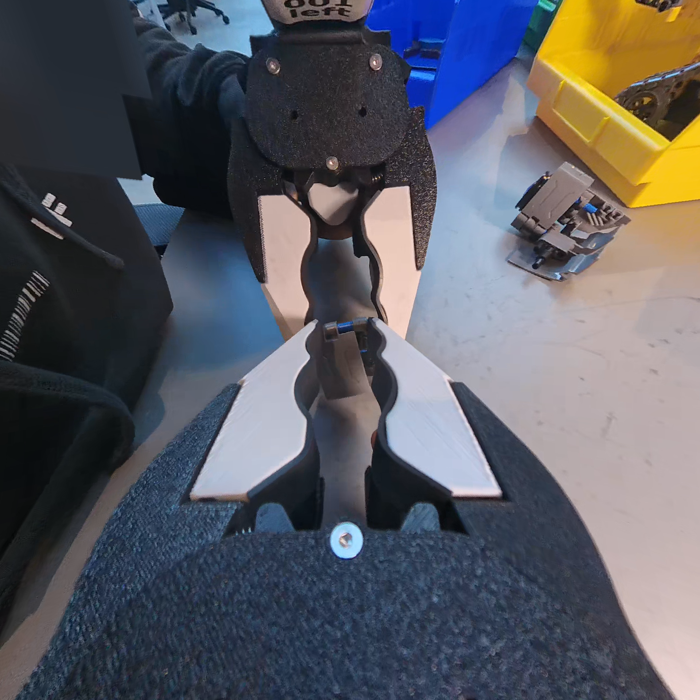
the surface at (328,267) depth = 239 mm.
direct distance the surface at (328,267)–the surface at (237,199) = 106 mm.
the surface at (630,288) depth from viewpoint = 210 mm.
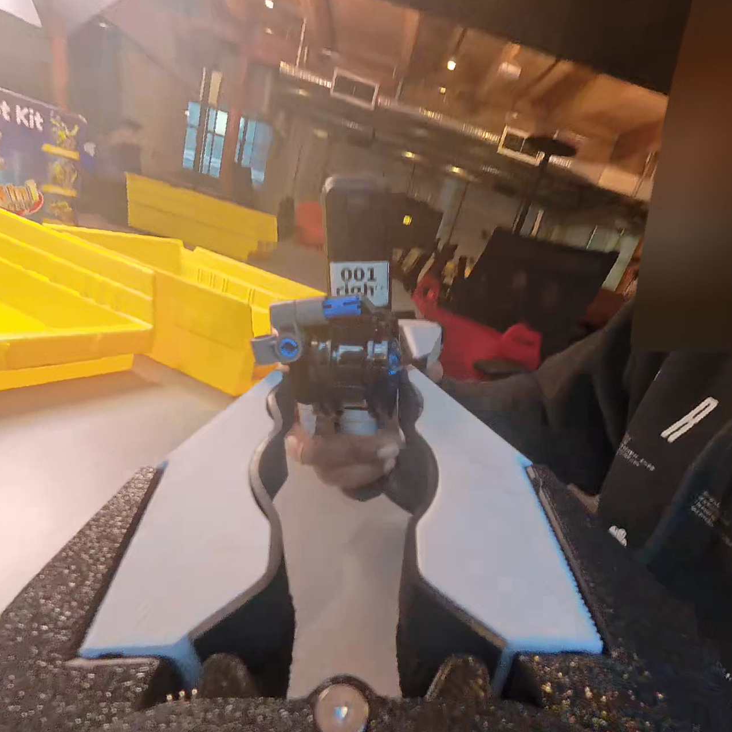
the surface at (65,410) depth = 361 mm.
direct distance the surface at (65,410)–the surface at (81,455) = 68 mm.
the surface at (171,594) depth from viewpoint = 65 mm.
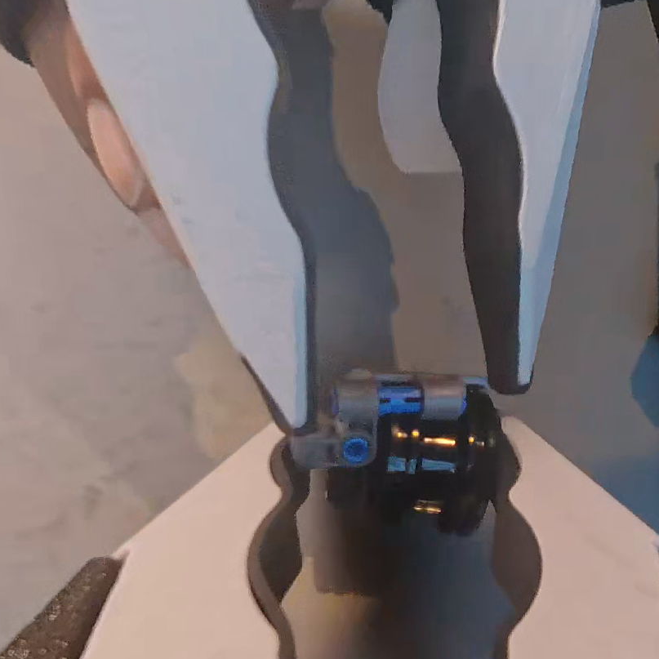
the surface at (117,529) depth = 144 mm.
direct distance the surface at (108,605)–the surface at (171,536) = 15 mm.
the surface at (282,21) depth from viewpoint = 233 mm.
